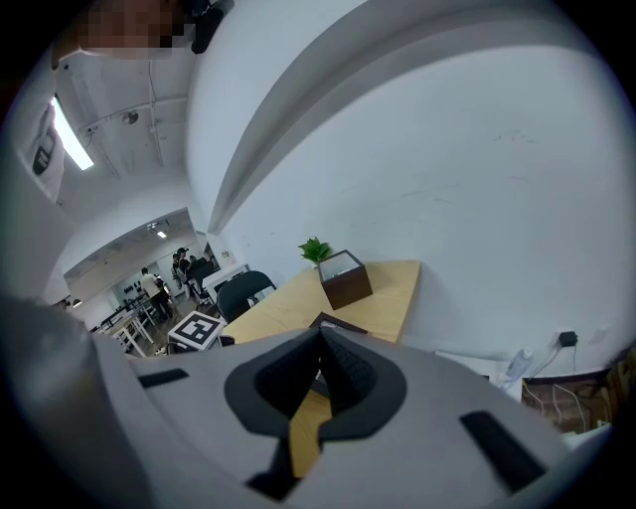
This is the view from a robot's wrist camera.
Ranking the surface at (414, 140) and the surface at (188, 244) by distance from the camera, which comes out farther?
the surface at (188, 244)
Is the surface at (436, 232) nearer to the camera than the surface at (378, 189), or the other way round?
the surface at (436, 232)
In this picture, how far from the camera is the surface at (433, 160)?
approximately 33.0 centimetres
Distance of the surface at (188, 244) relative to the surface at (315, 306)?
approximately 625.7 centimetres
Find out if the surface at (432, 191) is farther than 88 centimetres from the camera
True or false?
false
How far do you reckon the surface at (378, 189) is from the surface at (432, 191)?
approximately 18.1 centimetres
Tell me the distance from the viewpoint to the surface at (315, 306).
approximately 47.8 centimetres
